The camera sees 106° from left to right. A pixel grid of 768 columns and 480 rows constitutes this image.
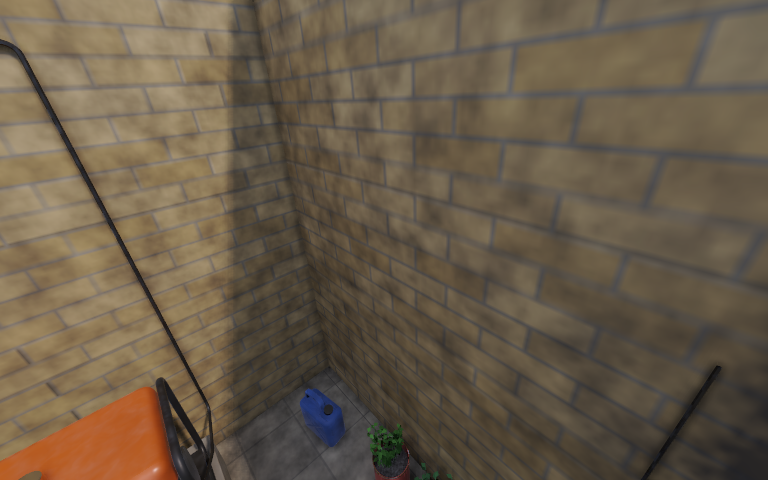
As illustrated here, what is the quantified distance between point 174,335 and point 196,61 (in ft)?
3.76

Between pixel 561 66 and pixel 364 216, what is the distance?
0.73m

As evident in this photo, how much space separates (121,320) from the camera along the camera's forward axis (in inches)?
46.06

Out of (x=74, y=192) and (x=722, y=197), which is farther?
(x=74, y=192)

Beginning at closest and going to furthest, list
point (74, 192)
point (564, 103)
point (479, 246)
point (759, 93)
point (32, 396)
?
point (759, 93), point (564, 103), point (479, 246), point (74, 192), point (32, 396)

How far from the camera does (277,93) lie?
125.0 centimetres

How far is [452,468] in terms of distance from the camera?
125.4 centimetres

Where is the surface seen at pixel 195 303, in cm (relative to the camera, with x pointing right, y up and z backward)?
(-86.3, -29.1, -134.0)

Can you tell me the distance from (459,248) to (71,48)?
4.239 feet

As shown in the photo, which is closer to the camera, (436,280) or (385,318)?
(436,280)

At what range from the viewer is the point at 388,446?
1348mm

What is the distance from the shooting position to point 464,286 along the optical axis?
0.83 meters

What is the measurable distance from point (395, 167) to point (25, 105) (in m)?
1.09

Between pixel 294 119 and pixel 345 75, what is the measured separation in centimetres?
41.6

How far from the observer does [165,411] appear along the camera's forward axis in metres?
1.00

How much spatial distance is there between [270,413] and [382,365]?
91.0 centimetres

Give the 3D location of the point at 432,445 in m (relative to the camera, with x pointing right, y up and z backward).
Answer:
(0.219, -0.926, -1.319)

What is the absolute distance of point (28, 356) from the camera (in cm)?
102.0

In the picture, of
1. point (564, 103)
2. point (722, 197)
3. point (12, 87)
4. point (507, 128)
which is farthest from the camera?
point (12, 87)

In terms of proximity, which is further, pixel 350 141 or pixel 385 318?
pixel 385 318

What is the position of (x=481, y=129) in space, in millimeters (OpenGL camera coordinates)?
(210, 238, -629)

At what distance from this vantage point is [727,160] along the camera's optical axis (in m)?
0.39

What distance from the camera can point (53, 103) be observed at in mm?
887
